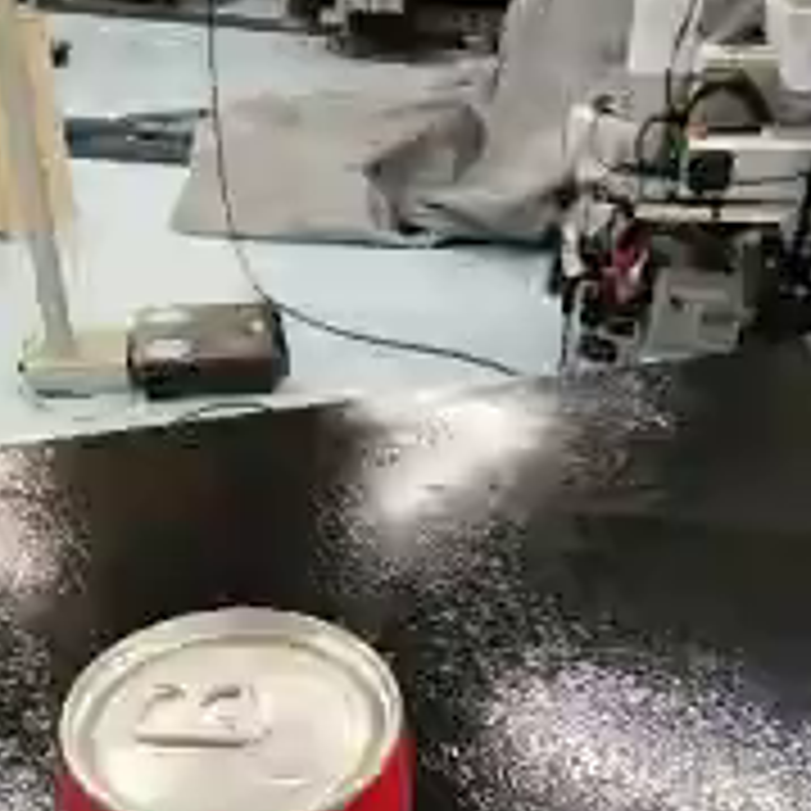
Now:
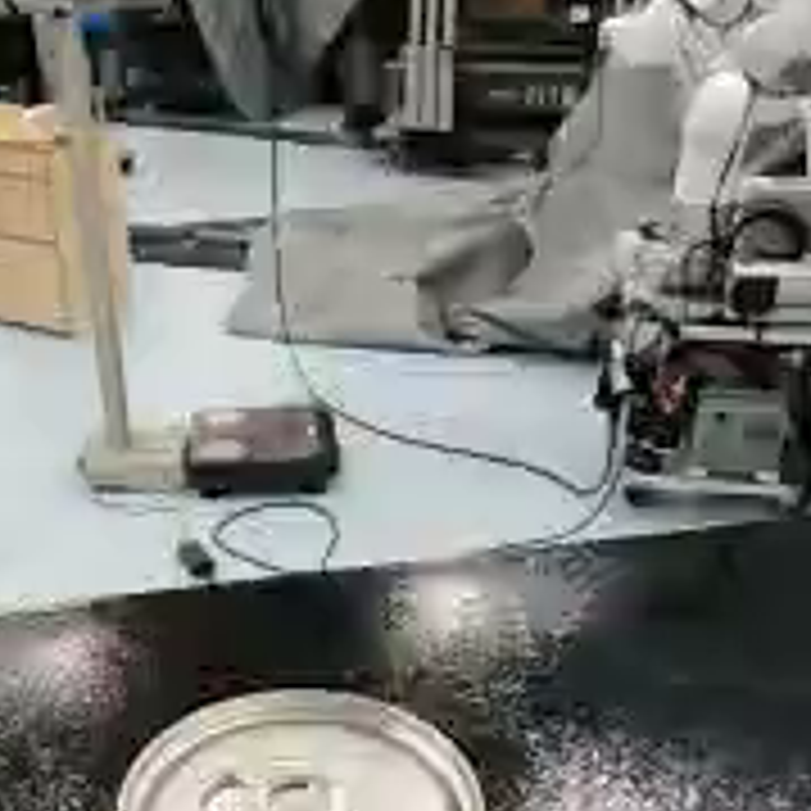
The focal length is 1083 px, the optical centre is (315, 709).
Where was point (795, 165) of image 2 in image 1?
[752, 33]
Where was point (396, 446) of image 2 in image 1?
[347, 343]
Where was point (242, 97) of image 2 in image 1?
out of view
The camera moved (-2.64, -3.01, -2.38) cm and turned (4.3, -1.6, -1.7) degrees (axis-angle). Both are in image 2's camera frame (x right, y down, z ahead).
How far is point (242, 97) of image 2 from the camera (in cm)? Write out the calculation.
Match in image 1: out of view, so can't triangulate
Depth by eye ≈ 688.9 cm
